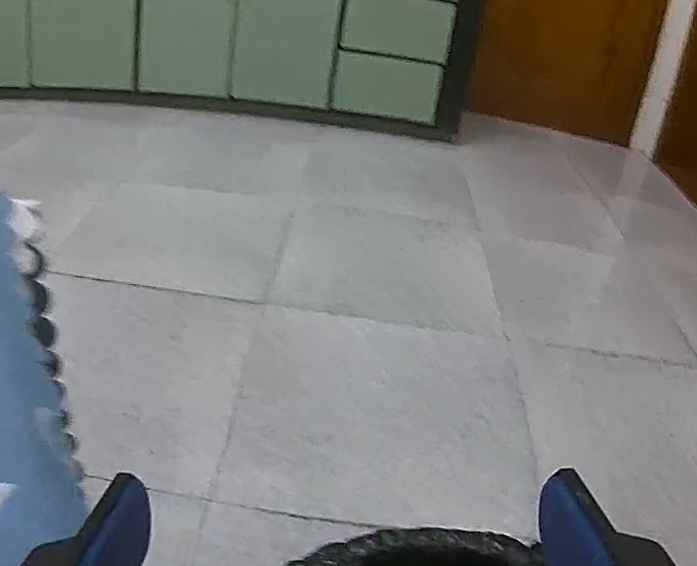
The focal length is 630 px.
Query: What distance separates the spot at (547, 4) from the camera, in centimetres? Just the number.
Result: 233.7
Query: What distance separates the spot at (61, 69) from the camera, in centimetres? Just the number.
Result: 206.4
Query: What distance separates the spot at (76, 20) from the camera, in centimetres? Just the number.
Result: 196.7
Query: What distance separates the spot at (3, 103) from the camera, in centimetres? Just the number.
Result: 206.4
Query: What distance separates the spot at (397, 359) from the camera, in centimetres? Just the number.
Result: 111.0
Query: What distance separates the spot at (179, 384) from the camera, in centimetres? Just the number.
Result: 97.5
